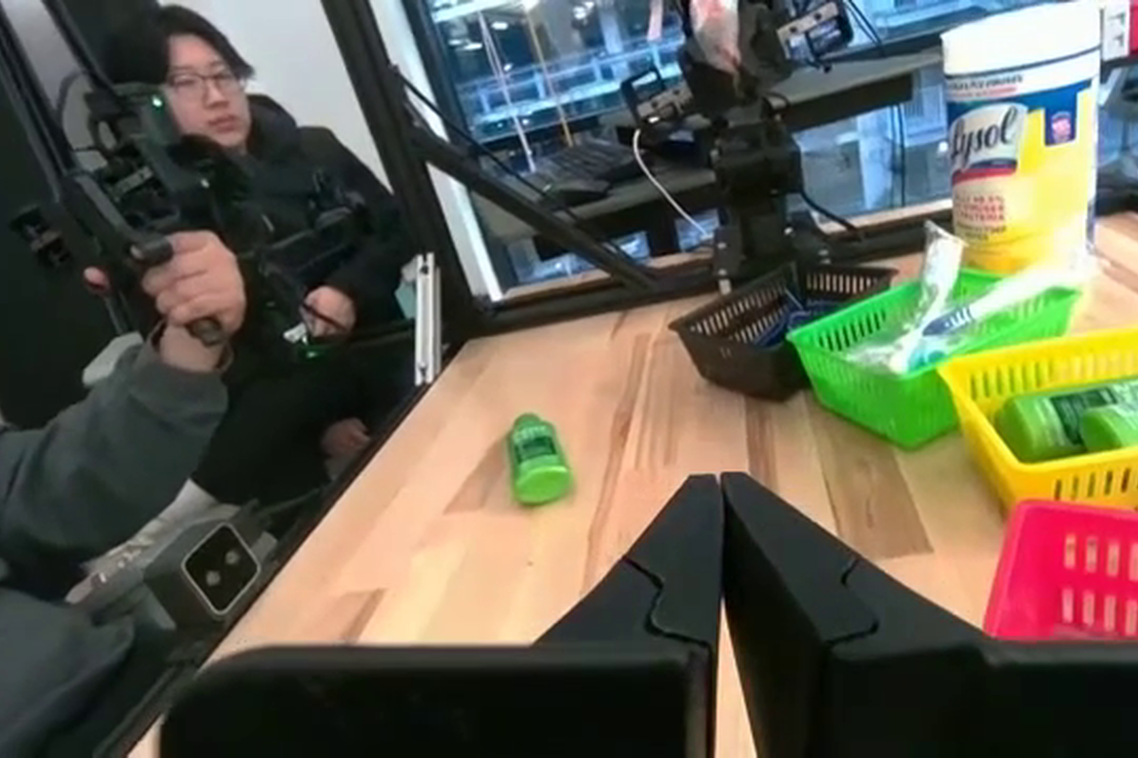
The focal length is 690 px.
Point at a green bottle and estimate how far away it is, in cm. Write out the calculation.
Position in the image: (538, 470)
Edge pixels: (511, 467), (562, 448)
Span in pixels = √((562 - 511)² + (467 - 448)²) = 54 px
Physical span ≈ 3.7 cm
Distance = focal length · physical span / span in pixels = 690 · 3.7 / 54 = 47.3 cm
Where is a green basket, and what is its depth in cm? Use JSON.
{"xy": [898, 407], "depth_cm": 39.4}
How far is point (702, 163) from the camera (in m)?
1.153
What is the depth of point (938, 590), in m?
0.318
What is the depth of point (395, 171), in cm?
75.0
